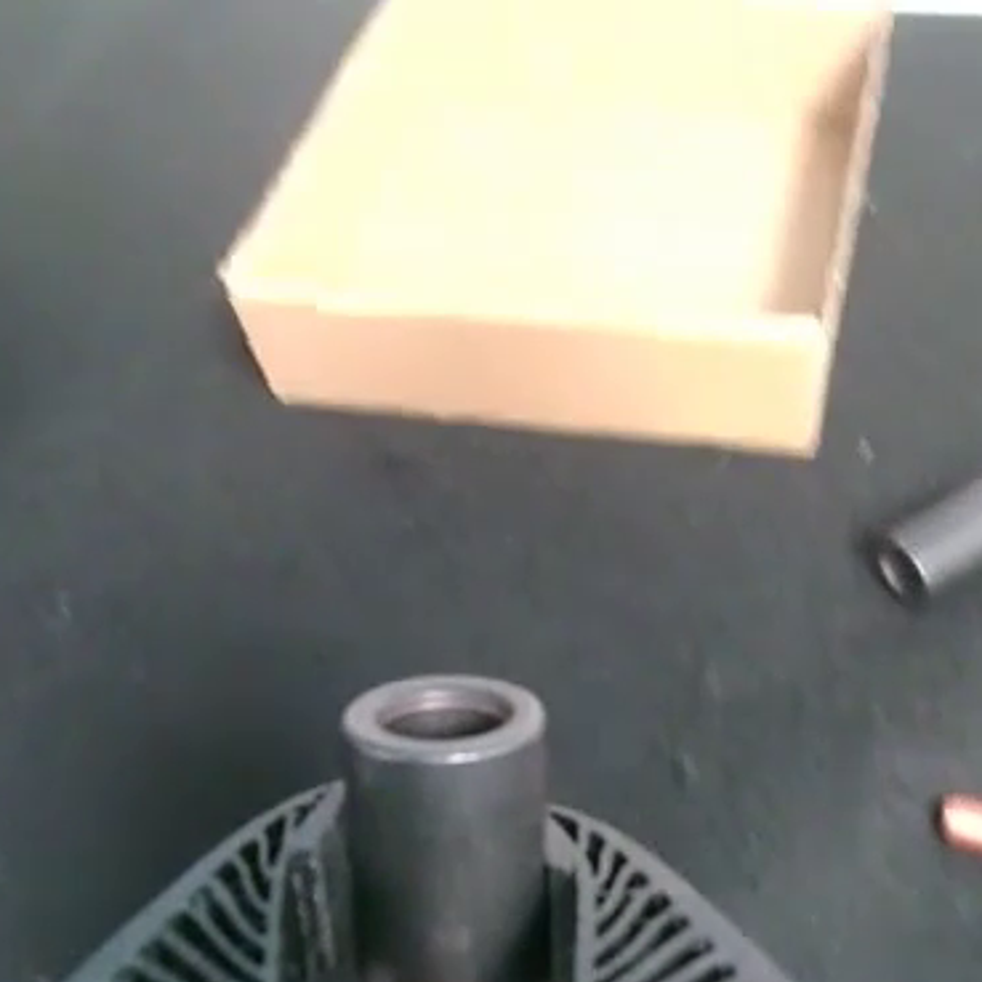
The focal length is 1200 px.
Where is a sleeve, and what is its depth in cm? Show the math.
Pixel: (440, 852)
Opposite edges: (352, 884), (543, 877)
Span in the image = √((543 - 352)² + (884 - 877)²) = 191 px
True span ≈ 1.9 cm
Distance = focal length · true span / span in the image = 1200 · 1.9 / 191 = 11.9 cm
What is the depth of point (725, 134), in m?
0.378
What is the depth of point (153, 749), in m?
0.294
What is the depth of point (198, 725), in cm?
29.7
